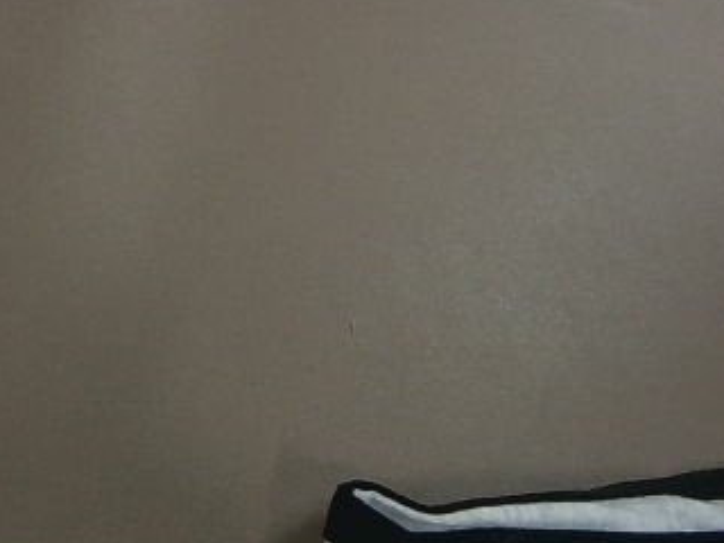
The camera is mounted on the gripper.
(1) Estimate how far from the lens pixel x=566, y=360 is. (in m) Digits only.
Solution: 0.296
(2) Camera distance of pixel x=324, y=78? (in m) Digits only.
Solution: 0.313
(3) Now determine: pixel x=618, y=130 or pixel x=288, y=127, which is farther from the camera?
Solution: pixel x=618, y=130
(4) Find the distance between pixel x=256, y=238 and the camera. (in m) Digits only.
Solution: 0.279
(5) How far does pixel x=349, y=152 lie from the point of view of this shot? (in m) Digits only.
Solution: 0.304
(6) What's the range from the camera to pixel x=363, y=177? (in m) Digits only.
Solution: 0.301
